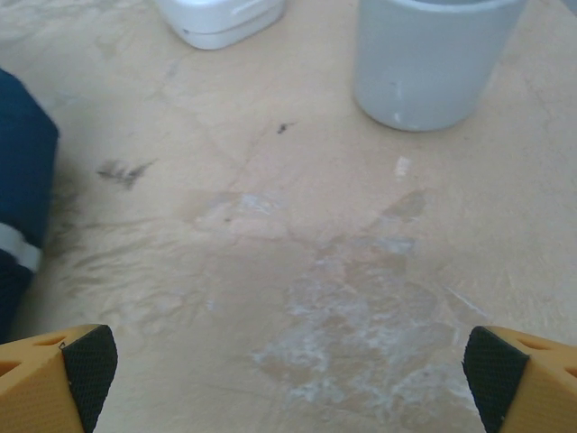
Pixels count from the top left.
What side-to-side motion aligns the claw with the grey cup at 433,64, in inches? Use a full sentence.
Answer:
The TCP must translate sideways to align with the grey cup at 433,64, by 2.6 inches to the right.
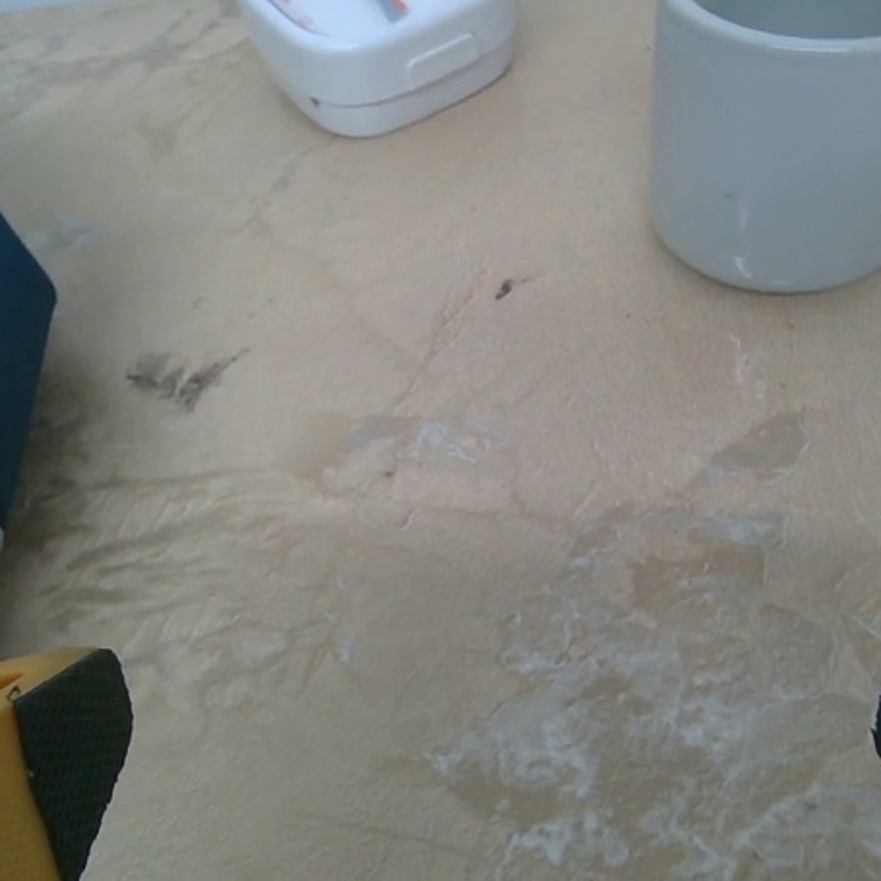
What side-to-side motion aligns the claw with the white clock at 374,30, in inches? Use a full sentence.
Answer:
The TCP must translate sideways to align with the white clock at 374,30, by 1.7 inches to the left.
